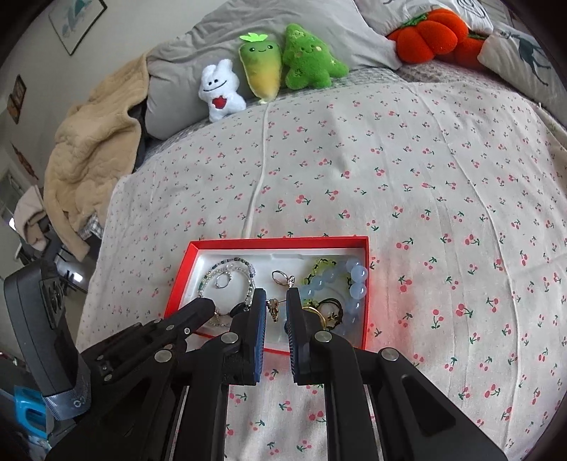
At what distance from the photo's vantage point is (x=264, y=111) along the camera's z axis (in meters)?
0.395

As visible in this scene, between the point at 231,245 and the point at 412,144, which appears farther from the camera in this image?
the point at 412,144

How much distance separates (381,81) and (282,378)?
0.601m

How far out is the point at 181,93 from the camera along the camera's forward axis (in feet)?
1.833

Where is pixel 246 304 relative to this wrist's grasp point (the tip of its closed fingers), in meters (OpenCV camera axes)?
(-0.028, 0.021, 0.057)

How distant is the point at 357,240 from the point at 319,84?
48.9cm

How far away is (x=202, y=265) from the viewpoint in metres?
0.230

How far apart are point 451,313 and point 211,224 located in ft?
1.040

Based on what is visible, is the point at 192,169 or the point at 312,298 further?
the point at 192,169

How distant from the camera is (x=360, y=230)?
220mm

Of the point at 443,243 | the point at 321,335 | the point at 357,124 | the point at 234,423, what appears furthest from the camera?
the point at 357,124

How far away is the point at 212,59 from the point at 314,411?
828 millimetres

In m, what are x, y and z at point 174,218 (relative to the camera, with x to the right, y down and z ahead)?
(-0.188, -0.039, 0.364)

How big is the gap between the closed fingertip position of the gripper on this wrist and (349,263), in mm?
60

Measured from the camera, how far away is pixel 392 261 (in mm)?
193

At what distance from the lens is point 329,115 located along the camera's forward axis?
1.024 feet

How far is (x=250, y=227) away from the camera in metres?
0.282

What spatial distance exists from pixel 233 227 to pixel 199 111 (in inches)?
22.18

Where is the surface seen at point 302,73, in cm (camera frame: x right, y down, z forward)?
(6.3, -41.7, 42.8)

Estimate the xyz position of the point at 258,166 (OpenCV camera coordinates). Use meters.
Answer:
(-0.031, -0.121, 0.348)

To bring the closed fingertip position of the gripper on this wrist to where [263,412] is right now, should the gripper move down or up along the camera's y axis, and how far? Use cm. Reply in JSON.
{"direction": "down", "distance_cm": 12.2}

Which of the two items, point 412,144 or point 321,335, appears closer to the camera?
point 321,335

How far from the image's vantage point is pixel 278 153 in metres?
0.341

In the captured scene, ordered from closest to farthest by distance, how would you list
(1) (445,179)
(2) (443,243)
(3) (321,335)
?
(3) (321,335), (2) (443,243), (1) (445,179)

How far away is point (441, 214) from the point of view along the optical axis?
0.611 ft

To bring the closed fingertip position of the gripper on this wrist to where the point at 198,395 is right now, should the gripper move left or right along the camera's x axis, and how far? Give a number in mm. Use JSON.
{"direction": "left", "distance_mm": 23}

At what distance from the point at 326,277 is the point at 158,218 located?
0.370 metres
